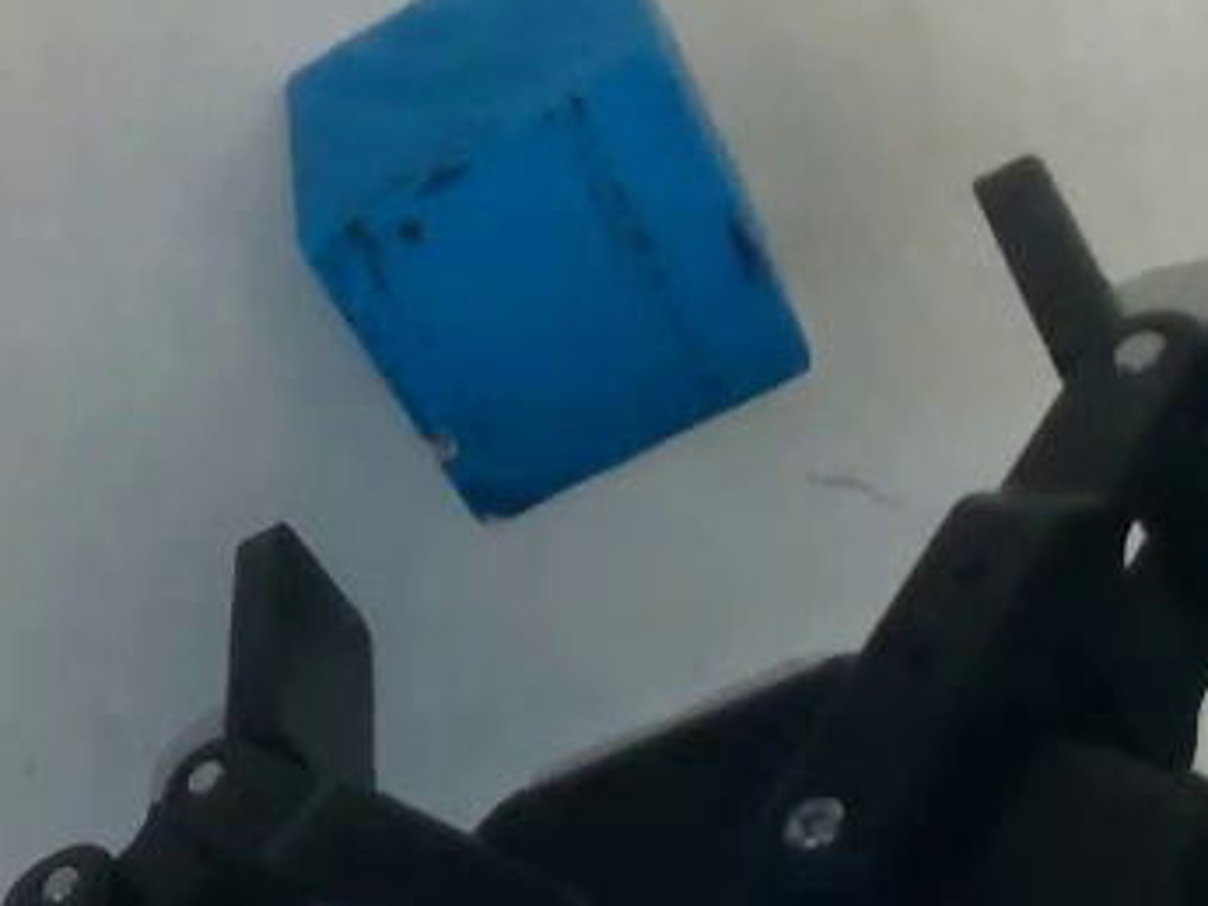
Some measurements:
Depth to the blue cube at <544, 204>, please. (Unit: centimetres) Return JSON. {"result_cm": 25.2}
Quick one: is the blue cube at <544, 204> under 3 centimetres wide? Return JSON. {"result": false}
